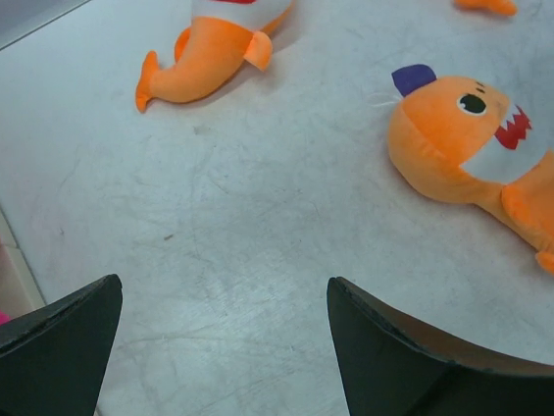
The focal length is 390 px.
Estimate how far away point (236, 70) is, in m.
0.429
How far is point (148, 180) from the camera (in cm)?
43.2
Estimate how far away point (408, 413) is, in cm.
8.0
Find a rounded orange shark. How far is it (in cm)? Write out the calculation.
Position in the image: (466, 146)
Opposite edges: (455, 203), (516, 104)
Span in pixels = √((516 − 455)² + (203 − 104)²) = 116 px
True span ≈ 9.5 cm
Depth = focal length × true span / span in pixels = 390 × 9.5 / 116 = 31.9 cm
